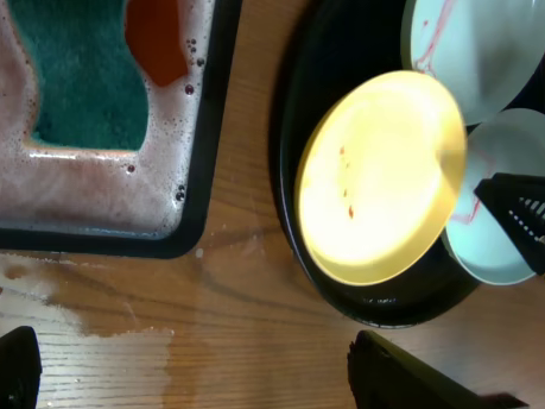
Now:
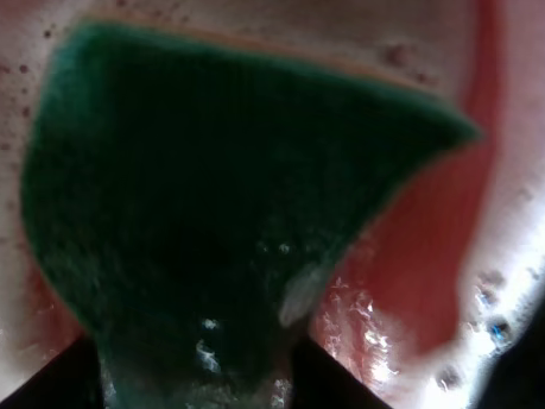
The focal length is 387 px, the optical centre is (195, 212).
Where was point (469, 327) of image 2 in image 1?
[189, 65]
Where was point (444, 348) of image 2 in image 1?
[183, 75]
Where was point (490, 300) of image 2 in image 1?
[193, 52]
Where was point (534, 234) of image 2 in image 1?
[199, 22]
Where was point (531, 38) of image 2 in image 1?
out of view
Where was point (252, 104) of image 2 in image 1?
out of view
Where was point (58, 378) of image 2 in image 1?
on the gripper
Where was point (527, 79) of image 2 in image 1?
out of view
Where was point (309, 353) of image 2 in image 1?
on the gripper
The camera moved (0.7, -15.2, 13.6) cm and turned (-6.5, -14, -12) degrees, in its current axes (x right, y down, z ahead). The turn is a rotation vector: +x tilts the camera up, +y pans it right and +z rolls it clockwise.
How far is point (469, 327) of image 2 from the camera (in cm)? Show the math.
In image 1: (189, 65)
Lens distortion: small
Without the rotation = (189, 65) rotated by (6.5, 14, 12) degrees = (326, 18)
Shift in y = 18 - 327 = -309 px
Pixels from centre = 18 - 212 = -194 px
Depth = (focal length * move down - pixels from centre * move ahead) / shift = (387 * (-15.2) - (-194) * 13.6) / (-309) = (-5882.4 - (-2638.4)) / (-309) = -3244 / (-309) = 10.5 cm
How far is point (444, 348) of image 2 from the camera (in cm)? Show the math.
In image 1: (183, 75)
Lens distortion: small
Without the rotation = (183, 75) rotated by (6.5, 14, 12) degrees = (317, 29)
Shift in y = 29 - 348 = -319 px
Pixels from centre = 29 - 212 = -183 px
Depth = (focal length * move down - pixels from centre * move ahead) / shift = (387 * (-15.2) - (-183) * 13.6) / (-319) = (-5882.4 - (-2488.8)) / (-319) = -3393.6 / (-319) = 10.6 cm
